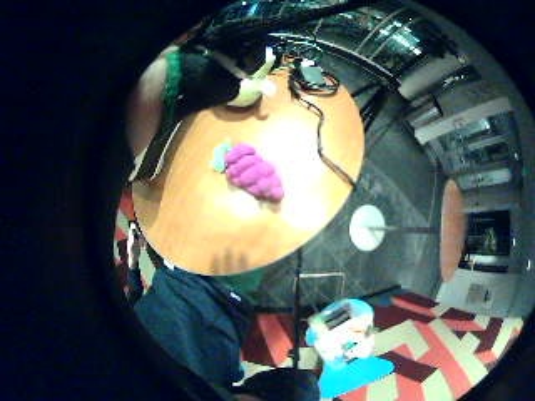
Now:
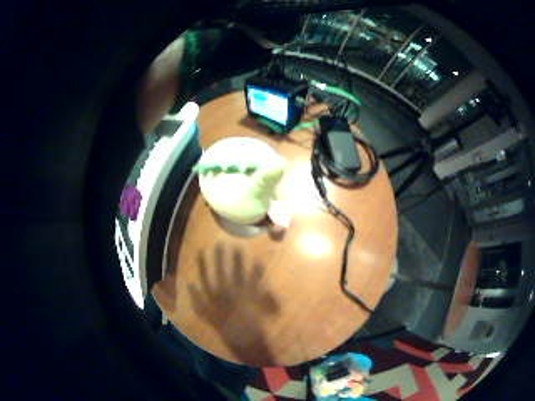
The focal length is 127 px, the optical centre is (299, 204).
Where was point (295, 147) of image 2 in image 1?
[275, 77]
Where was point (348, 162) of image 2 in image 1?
[315, 81]
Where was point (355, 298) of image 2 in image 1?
[333, 164]
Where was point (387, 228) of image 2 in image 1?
[352, 122]
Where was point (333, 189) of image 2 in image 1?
[305, 96]
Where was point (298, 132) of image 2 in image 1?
[278, 70]
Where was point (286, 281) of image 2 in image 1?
[271, 145]
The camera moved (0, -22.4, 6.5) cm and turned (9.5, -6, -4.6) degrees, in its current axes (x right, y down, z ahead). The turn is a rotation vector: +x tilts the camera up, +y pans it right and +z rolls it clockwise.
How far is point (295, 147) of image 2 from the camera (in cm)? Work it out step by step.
Same point in image 1: (275, 77)
Lens distortion: too large to triangulate
Depth ≈ 27.6 cm
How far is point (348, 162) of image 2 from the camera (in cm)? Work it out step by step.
Same point in image 1: (315, 81)
Lens distortion: too large to triangulate
Depth ≈ 24.5 cm
